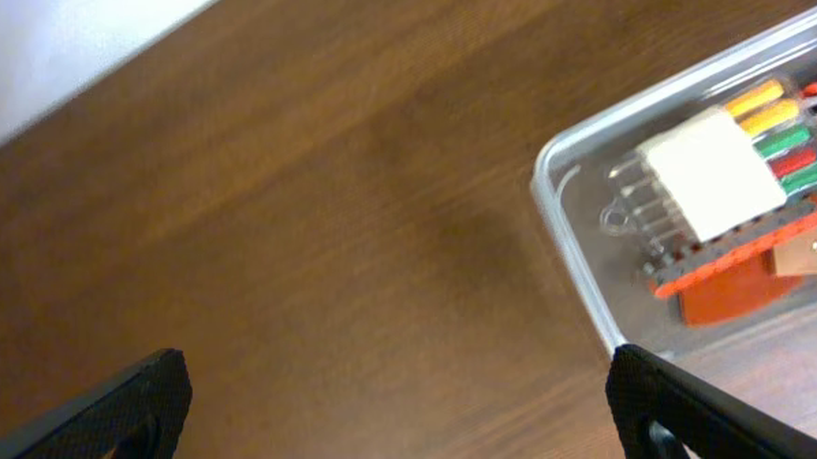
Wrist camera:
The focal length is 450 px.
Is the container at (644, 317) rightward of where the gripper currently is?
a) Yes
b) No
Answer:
a
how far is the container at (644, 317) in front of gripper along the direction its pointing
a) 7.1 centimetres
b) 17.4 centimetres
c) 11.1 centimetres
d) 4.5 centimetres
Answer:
b
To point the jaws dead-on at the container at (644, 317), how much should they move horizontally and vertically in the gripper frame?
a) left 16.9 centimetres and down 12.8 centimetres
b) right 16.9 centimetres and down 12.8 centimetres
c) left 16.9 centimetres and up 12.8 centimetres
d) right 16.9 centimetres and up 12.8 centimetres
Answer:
b
